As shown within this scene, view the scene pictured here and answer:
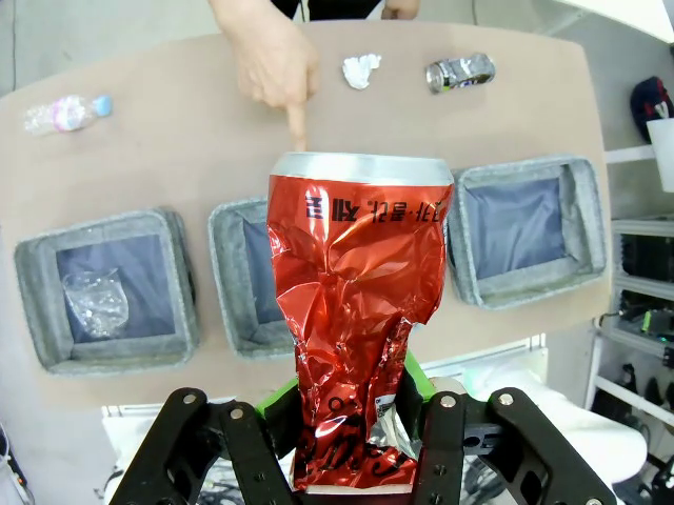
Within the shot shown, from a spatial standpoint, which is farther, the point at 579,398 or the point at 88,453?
the point at 579,398

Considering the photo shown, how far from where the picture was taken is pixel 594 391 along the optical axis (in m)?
1.680

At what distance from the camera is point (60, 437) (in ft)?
4.655

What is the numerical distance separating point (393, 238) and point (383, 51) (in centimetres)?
58.8

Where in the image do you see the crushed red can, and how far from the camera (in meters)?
(358, 305), 0.096 meters

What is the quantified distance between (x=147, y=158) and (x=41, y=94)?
274mm

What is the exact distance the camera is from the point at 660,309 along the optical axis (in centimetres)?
153.4

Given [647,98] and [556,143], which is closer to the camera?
[556,143]

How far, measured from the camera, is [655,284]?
131.6 centimetres

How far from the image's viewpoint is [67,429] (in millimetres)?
1420

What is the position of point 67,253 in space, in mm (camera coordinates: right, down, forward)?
(-449, -9, 520)

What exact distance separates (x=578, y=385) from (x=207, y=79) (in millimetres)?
2174

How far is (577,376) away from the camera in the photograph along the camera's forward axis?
1.724 m

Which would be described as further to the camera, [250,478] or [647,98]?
[647,98]

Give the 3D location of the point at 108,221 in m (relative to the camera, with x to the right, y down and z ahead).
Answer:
(-0.319, -0.051, 0.461)

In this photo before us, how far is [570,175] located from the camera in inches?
23.45

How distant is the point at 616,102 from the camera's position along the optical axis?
155.0cm

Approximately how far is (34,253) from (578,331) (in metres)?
2.159
